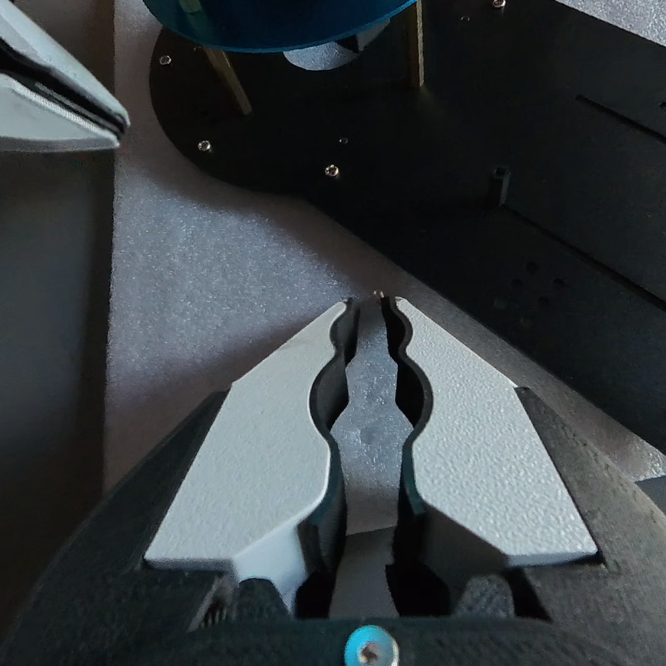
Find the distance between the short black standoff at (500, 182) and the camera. It's 141 mm away.
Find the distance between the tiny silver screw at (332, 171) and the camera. It's 172 mm away.
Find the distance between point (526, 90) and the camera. It's 166 mm away.
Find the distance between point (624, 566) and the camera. It's 58 mm away.
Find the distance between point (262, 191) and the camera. It's 178 mm away.
